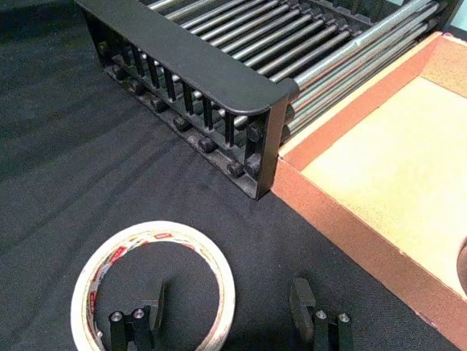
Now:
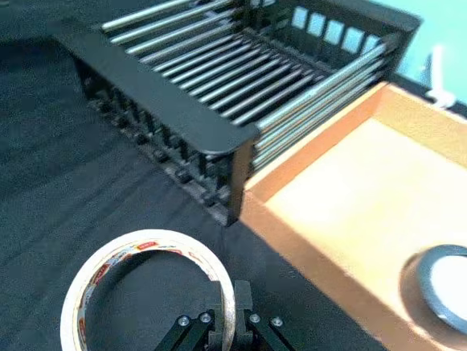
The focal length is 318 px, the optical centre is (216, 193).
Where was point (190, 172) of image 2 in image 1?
[215, 140]
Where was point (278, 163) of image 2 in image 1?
[316, 126]
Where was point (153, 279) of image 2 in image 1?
[177, 257]
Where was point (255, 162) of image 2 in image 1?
[290, 125]
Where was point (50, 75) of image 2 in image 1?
[63, 42]
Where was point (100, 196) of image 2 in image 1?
[118, 168]
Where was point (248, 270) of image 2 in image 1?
[282, 249]
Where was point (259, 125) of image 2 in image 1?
[296, 80]
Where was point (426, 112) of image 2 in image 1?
out of view
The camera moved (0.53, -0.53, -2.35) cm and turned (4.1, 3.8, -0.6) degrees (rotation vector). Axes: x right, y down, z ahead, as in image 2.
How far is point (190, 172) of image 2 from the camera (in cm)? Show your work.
Same point in image 1: (215, 140)
Lens distortion: small
With the camera's turn undone = (215, 140) rotated by (-4.1, -3.8, 0.6) degrees = (194, 163)
Shift in y = 163 - 172 = -9 px, too small to triangulate
Estimated depth ≈ 25.2 cm
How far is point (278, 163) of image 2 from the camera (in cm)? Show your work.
Same point in image 1: (316, 126)
Lens distortion: small
With the camera's turn undone = (316, 126) rotated by (-4.1, -3.8, 0.6) degrees = (293, 151)
Shift in x = 293 - 278 = 15 px
Pixels from centre = 293 - 216 = 77 px
Depth = (focal length * move right - pixels from centre * move ahead) / shift = (318 * 0.53 - 77 * (-2.35)) / 15 = (168.54 - (-180.95)) / 15 = 349.49 / 15 = 23.3 cm
